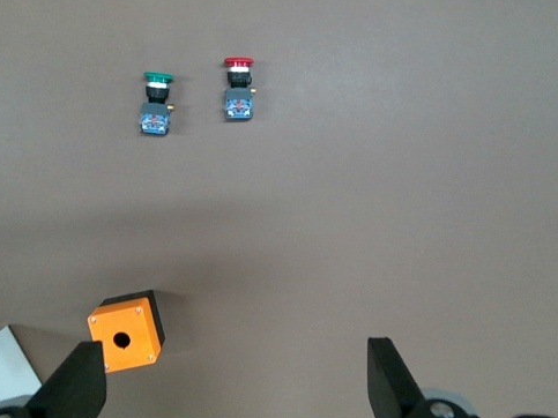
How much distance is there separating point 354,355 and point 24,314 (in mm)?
475

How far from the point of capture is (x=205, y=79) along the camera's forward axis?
0.585 meters

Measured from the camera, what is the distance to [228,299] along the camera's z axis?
64.0cm

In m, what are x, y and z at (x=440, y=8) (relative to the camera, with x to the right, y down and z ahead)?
(0.214, -0.266, 0.581)

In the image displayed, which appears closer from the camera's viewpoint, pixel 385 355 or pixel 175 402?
pixel 385 355

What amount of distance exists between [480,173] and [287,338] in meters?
0.357

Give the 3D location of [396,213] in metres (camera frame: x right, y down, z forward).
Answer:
(0.163, 0.005, 0.628)

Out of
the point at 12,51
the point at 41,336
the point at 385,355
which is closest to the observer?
the point at 385,355

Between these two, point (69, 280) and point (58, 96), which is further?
point (69, 280)

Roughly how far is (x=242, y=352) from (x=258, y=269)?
0.126m

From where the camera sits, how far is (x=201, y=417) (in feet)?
2.196

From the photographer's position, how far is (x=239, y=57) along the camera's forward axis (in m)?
0.561

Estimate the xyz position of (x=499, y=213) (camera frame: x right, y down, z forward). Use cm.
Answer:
(30.9, 0.5, 63.4)

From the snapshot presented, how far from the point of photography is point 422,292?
650 mm

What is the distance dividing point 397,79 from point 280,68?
159 mm

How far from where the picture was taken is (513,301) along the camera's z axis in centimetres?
65.8

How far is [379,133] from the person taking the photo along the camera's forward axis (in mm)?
608

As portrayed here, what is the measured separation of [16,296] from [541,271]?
74.7cm

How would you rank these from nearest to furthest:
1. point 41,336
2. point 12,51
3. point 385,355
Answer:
point 385,355
point 12,51
point 41,336

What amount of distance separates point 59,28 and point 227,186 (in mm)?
304

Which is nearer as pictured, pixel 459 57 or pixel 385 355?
pixel 385 355

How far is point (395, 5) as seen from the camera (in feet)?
1.896

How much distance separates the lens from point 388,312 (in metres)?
0.653
